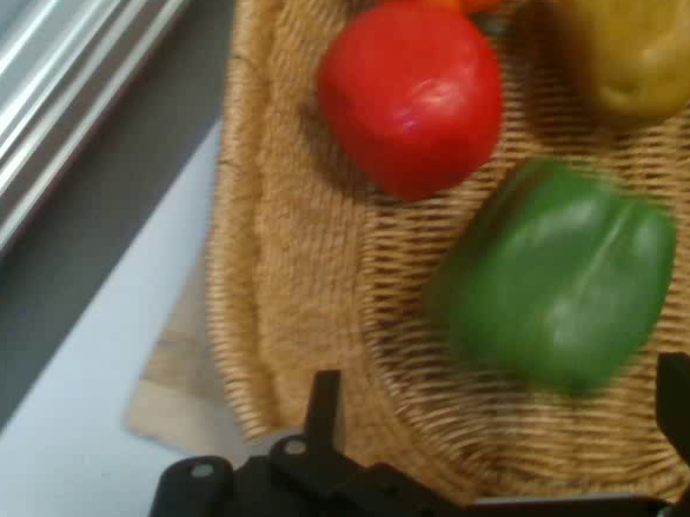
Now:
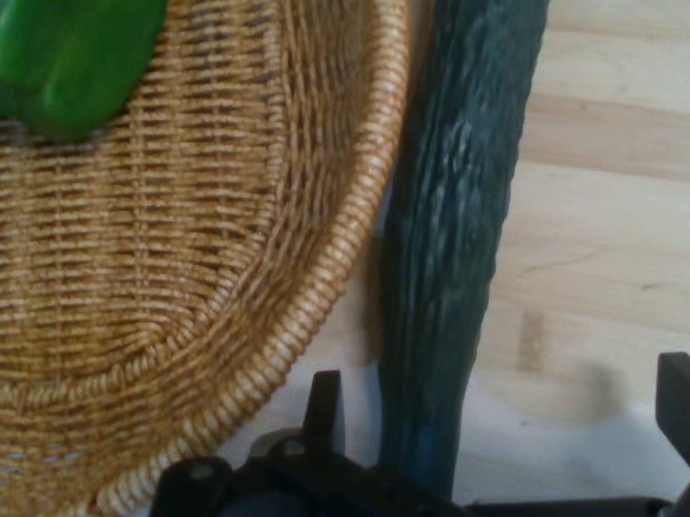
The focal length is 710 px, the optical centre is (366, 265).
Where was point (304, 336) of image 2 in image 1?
out of view
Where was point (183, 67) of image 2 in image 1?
[688, 224]
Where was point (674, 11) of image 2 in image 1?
out of view
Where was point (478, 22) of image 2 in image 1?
out of view
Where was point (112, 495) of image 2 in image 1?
out of view
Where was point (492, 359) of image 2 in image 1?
out of view
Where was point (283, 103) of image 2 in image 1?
out of view
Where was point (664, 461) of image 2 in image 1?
out of view
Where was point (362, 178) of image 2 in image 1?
out of view
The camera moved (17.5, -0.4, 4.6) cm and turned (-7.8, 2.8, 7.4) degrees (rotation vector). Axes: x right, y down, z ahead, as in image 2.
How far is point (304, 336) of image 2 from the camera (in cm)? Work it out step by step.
In image 1: out of view, so can't triangulate
Estimated depth ≈ 15.6 cm
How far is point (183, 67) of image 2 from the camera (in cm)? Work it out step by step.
In image 1: (688, 224)
Lens distortion: small
Corrected for the turn = (688, 224) rotated by (7.8, -2.8, -7.4) degrees = (639, 88)
Parallax in x = 639 − 183 = 456 px
Pixels from centre = 639 − 366 = 273 px
Depth = (focal length × move right − pixels from centre × move ahead) / parallax = (710 × 17.5 − 273 × 4.6) / 456 = (12425 − 1255.8) / 456 = 11169.2 / 456 = 24.5 cm
